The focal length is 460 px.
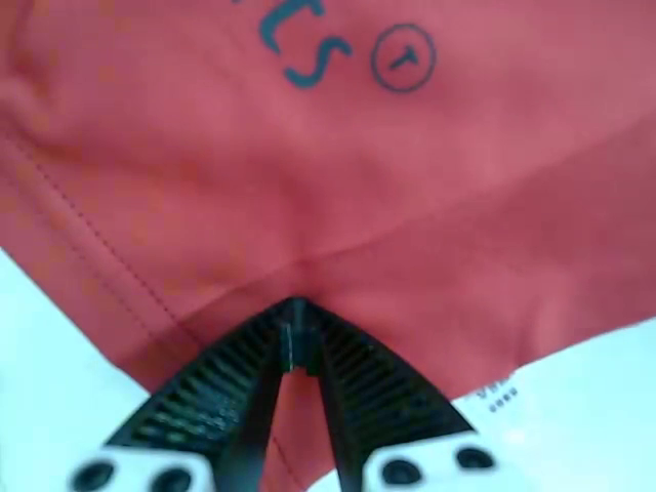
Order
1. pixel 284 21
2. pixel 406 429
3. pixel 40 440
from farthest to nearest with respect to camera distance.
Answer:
pixel 40 440 → pixel 284 21 → pixel 406 429

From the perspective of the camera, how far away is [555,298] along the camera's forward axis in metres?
0.122

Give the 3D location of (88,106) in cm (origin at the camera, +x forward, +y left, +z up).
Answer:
(10.2, 5.2, 3.1)

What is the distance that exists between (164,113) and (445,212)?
0.071 m

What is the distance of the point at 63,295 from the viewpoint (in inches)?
4.55

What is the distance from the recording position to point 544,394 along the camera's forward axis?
13.0 cm

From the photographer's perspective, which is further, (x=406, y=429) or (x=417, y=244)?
(x=417, y=244)

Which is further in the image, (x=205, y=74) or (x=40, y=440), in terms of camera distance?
(x=40, y=440)

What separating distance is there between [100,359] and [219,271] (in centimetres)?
4.3

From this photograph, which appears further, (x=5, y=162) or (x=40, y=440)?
(x=40, y=440)

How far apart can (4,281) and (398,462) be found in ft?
0.353

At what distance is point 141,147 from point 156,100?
0.43 inches

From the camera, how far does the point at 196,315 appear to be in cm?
12.1

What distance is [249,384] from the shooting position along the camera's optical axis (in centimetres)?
9.1

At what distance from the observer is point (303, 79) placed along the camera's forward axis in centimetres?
10.6

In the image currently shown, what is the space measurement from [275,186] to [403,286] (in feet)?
0.139

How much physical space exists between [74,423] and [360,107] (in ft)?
0.397

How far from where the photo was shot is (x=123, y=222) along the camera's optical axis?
0.112 meters

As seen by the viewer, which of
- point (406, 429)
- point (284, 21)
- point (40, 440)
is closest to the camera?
point (406, 429)

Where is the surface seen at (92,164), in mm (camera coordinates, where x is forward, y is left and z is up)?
(108, 55, 19)

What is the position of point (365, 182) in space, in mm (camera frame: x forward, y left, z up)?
(114, -9, 15)

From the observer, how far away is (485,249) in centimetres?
12.1

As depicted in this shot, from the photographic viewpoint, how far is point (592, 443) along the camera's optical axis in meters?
0.135
